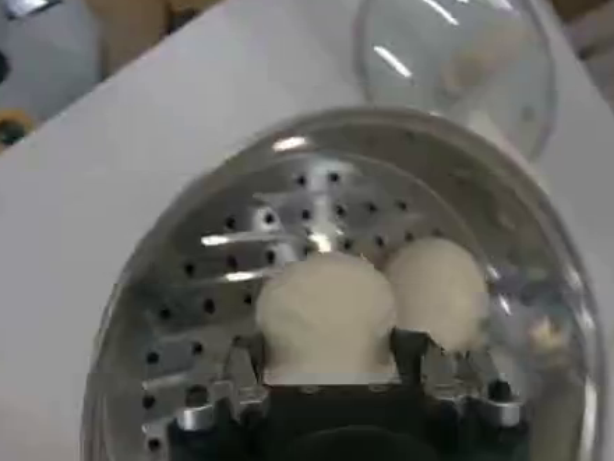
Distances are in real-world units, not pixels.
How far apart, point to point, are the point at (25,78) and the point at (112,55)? 15.7 cm.
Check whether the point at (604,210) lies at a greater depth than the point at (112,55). No.
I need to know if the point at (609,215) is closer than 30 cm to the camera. No.
